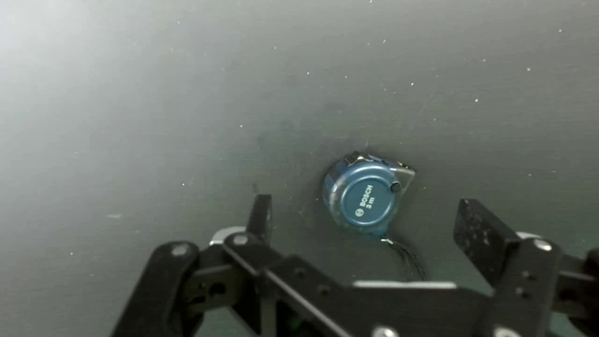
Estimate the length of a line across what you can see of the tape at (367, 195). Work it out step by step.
Actual size: about 6.0 cm
Edge pixels: (327, 172), (397, 207)
Size in the image = sqrt((397 - 327)^2 + (207 - 172)^2) = 78 px
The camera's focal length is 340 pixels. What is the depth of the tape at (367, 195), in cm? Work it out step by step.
Depth = focal length * actual size / size in the image = 340 * 6.0 / 78 = 26.2 cm
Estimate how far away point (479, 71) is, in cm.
27.0
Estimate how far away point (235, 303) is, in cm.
11.6
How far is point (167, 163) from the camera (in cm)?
27.2
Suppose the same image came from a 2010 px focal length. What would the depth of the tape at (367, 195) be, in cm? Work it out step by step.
Depth = focal length * actual size / size in the image = 2010 * 6.0 / 78 = 154.6 cm
